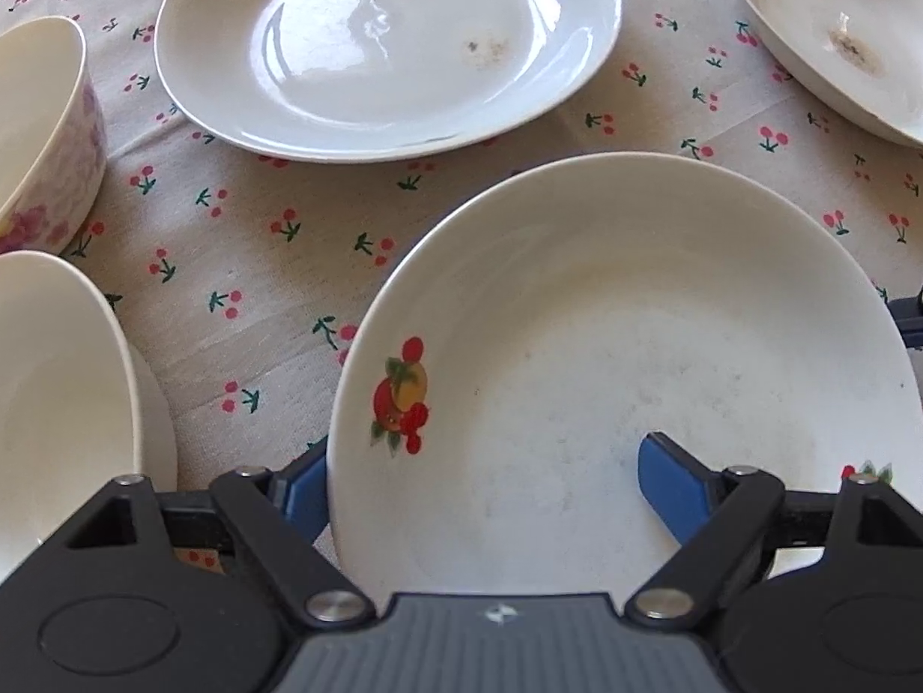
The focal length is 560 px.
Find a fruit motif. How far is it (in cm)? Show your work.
Location: (400, 412)
Edge pixels: (399, 446), (402, 344)
Size in the image = sqrt((402 - 399)^2 + (446 - 344)^2) = 102 px
True size ≈ 2.6 cm
Distance = focal length * true size / size in the image = 560 * 2.6 / 102 = 14.3 cm
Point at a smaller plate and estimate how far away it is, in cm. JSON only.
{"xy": [858, 33], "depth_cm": 24.4}
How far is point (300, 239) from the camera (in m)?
0.180
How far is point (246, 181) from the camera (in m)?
0.184
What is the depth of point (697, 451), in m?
0.158
